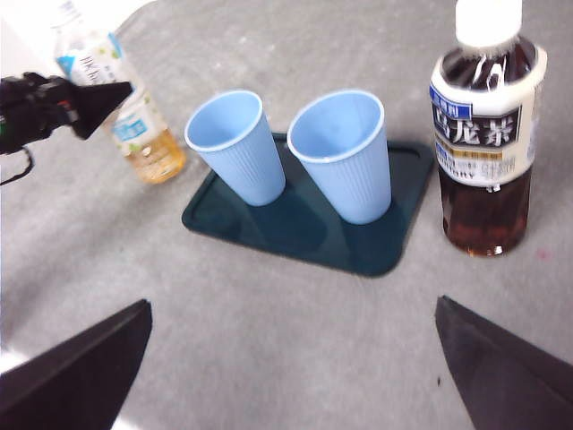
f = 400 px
Q: Q: distance between point (455,361) and the black label at (487,133)? A rough figure will do.
A: 16 cm
Q: What's the camera's distance to the black label at (487,133)? A rough figure will do.
A: 23 cm
Q: Guess how far point (357,300) is from the lens. A rough figure will do.
A: 35 cm
Q: Check if point (491,121) is closer to camera than point (455,361).
A: no
Q: Work out how far point (408,85) is from the camera's viewpoint. A rough figure will do.
A: 49 cm
Q: Pick the farther one: point (201,96) or point (559,184).
A: point (201,96)
Q: How far from the camera would you say point (167,314) is? A rough figure will do.
A: 42 cm
Q: Give the 3D distance separating point (408,85) and point (201,96). A rough figure will do.
A: 32 cm
